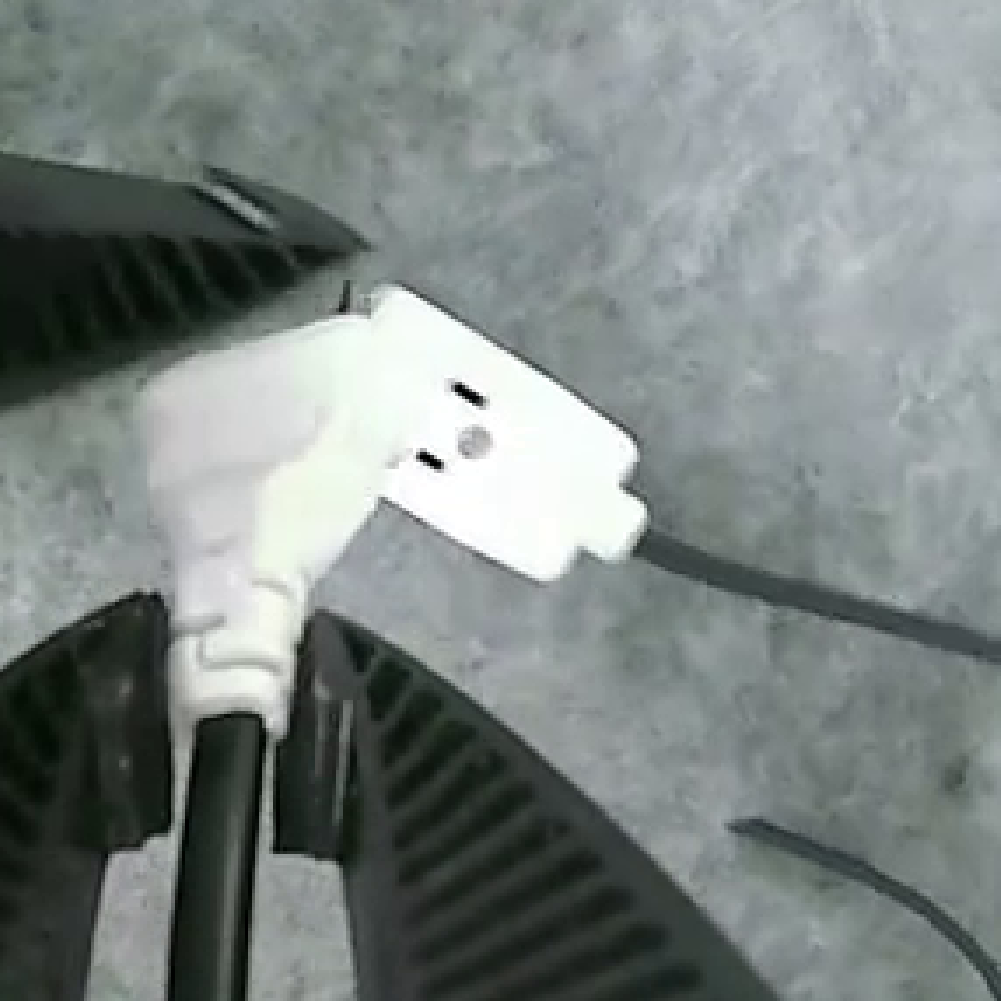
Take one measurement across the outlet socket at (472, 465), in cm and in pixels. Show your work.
Actual size ≈ 3.0 cm
Endpoints: (434, 527), (534, 367)
Apparent size = sqrt((534 - 434)^2 + (527 - 367)^2) = 189 px
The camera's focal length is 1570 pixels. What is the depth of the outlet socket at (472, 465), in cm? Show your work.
Distance from the camera = focal length * actual size / apparent size = 1570 * 3.0 / 189 = 24.9 cm
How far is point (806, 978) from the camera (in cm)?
30.0
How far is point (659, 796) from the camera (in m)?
0.288
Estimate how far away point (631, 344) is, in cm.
27.2
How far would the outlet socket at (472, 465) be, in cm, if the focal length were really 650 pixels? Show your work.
Distance from the camera = focal length * actual size / apparent size = 650 * 3.0 / 189 = 10.3 cm
